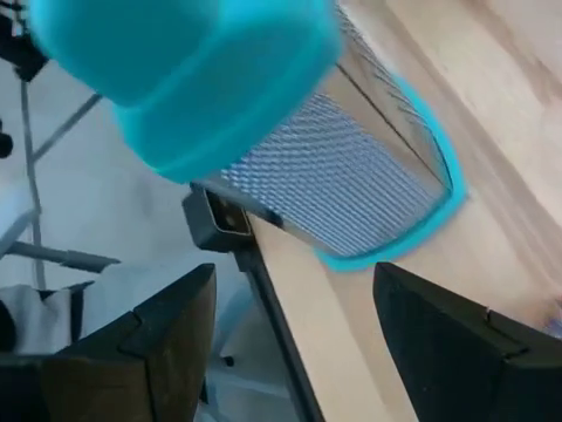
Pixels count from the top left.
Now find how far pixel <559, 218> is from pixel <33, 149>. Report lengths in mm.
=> 2269 millimeters
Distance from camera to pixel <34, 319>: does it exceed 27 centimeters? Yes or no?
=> Yes
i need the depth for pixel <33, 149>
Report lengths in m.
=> 1.92 meters
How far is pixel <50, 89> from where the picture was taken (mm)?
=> 1962 millimeters
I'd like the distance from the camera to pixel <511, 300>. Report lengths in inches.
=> 9 inches
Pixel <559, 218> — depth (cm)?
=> 23 centimeters
